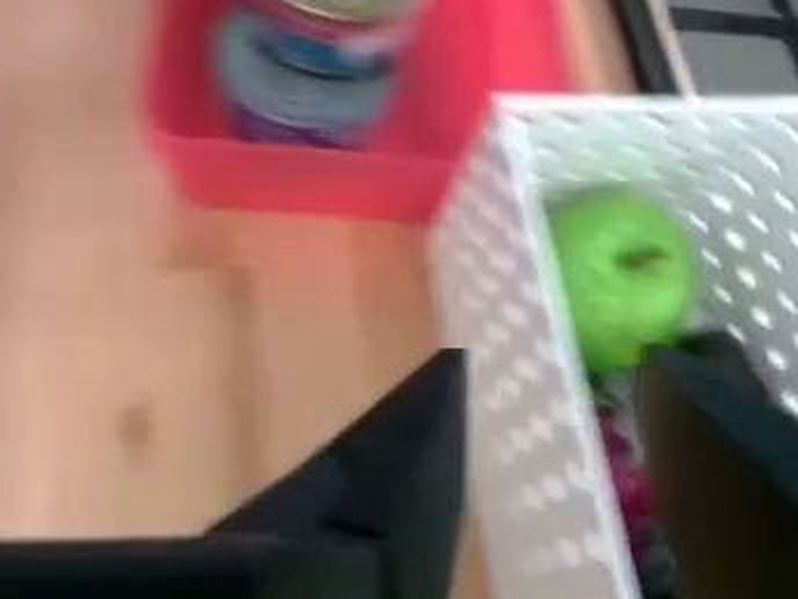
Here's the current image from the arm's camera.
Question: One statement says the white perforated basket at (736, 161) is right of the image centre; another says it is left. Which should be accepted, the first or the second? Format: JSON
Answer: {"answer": "the first"}

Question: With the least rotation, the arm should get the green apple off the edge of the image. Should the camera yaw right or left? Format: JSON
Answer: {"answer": "left"}

